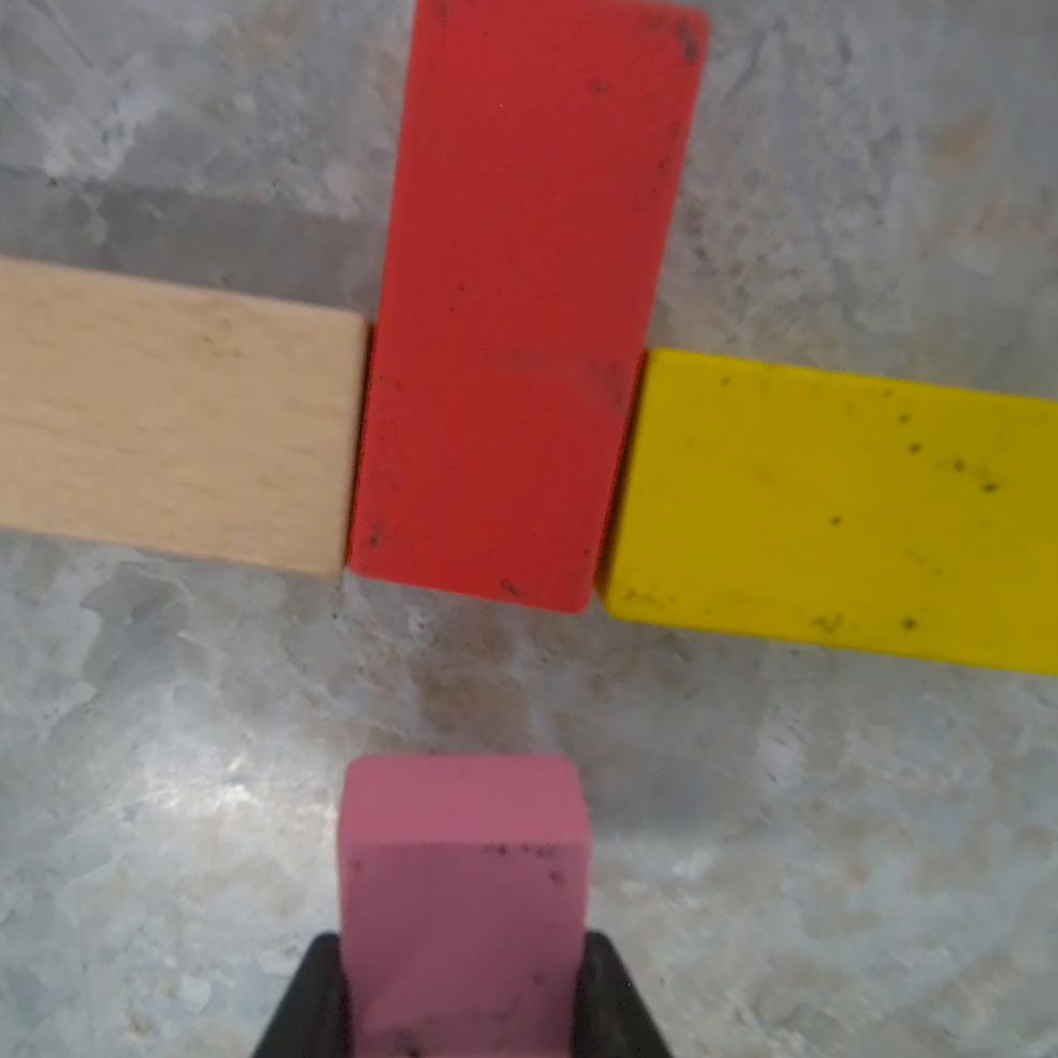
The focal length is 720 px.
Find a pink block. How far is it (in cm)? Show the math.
Pixel: (467, 834)
Opposite edges: (347, 981), (574, 981)
Size in pixels = 574 - 347 = 227 px
Real size ≈ 2.6 cm
Distance from the camera = focal length · real size / size in pixels = 720 · 2.6 / 227 = 8.2 cm
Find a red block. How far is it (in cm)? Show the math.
Pixel: (552, 77)
Opposite edges: (385, 266), (649, 314)
Size in pixels = √((649 - 385)² + (314 - 266)²) = 268 px
Real size ≈ 3.0 cm
Distance from the camera = focal length · real size / size in pixels = 720 · 3.0 / 268 = 8.1 cm
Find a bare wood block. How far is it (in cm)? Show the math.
Pixel: (68, 401)
Opposite edges: (74, 536), (112, 274)
Size in pixels = √((112 - 74)² + (536 - 274)²) = 265 px
Real size ≈ 2.9 cm
Distance from the camera = focal length · real size / size in pixels = 720 · 2.9 / 265 = 7.9 cm
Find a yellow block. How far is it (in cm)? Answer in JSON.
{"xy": [837, 508], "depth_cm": 8.6}
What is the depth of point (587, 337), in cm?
8.2
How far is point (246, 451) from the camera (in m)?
0.09
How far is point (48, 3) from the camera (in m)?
0.09
